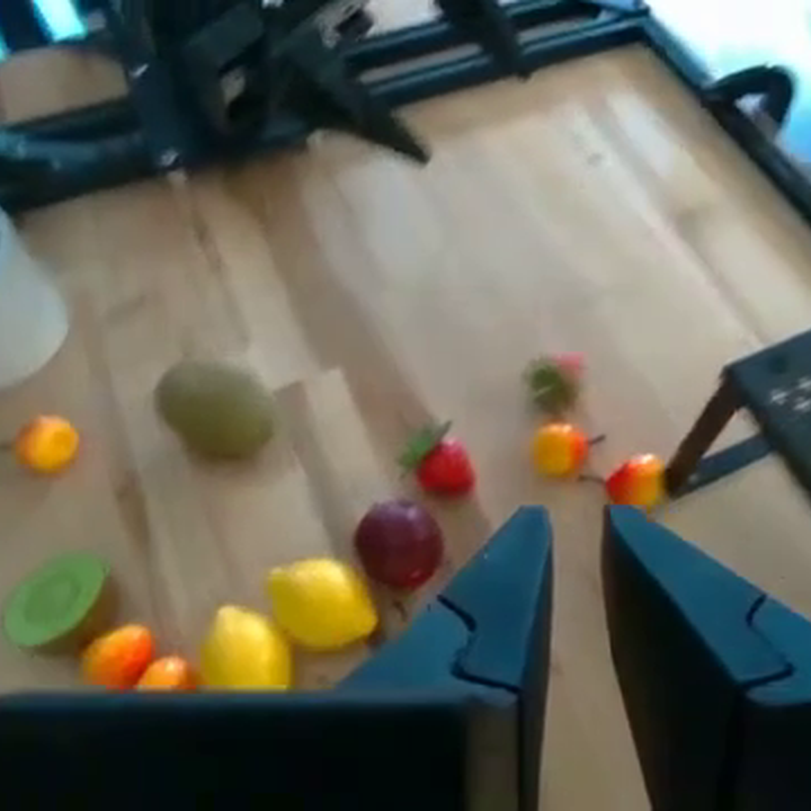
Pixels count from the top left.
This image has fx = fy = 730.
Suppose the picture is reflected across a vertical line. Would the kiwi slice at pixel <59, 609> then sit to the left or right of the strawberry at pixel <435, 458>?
Right.
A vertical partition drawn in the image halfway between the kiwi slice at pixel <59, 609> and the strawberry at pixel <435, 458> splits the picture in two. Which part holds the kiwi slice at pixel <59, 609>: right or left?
Left.
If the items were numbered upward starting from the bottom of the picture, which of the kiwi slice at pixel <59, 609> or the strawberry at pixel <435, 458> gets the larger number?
The strawberry.
